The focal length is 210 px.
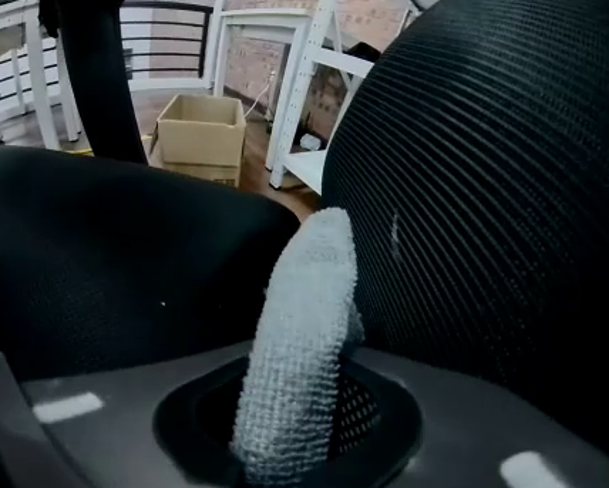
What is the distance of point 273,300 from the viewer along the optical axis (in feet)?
0.277

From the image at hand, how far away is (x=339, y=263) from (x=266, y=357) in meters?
0.046

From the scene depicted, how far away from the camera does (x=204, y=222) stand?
5.82 inches

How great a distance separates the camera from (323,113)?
1372mm

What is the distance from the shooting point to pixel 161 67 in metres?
1.757

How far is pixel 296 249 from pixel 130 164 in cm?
16.6

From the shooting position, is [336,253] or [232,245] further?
[232,245]

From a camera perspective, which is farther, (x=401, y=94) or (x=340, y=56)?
(x=340, y=56)

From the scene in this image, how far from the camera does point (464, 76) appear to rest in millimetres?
60

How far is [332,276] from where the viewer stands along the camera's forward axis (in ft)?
0.282

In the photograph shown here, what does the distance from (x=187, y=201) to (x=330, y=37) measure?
90.3 cm

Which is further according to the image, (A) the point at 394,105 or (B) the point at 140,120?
(B) the point at 140,120

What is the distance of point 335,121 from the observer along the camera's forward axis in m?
1.329

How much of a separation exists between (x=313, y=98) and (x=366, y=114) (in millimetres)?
1609

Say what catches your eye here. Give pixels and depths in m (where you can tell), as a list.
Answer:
- cloth [299, 329]: 0.076 m
- seat [87, 255]
- backrest [515, 155]

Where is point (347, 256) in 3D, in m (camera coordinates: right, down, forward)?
(0.019, 0.006, 0.093)

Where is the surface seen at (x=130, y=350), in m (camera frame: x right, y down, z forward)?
(-0.087, 0.055, 0.085)

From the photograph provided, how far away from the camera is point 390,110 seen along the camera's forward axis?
0.321 feet
